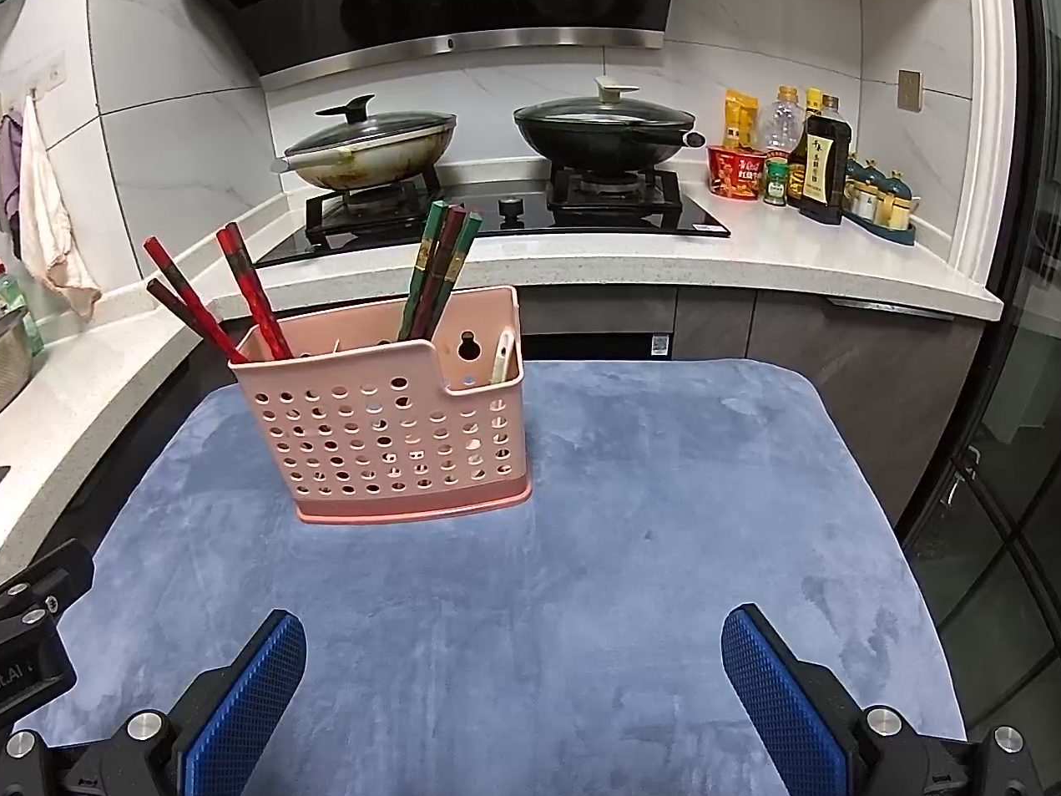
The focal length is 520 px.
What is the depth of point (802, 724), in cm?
6.9
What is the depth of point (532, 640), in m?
0.300
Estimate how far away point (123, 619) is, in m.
0.315
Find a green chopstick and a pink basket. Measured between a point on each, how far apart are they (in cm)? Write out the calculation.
Green chopstick: pixel (439, 205), depth ≈ 23.2 cm
Pink basket: pixel (379, 432), depth ≈ 32.3 cm
Difference across the image ≈ 11.8 cm
Depth difference = 32.3 - 23.2 = 9.1 cm
Distance = sqrt(difference across the image^2 + depth difference^2) = sqrt(11.8^2 + 9.1^2) = 14.9 cm
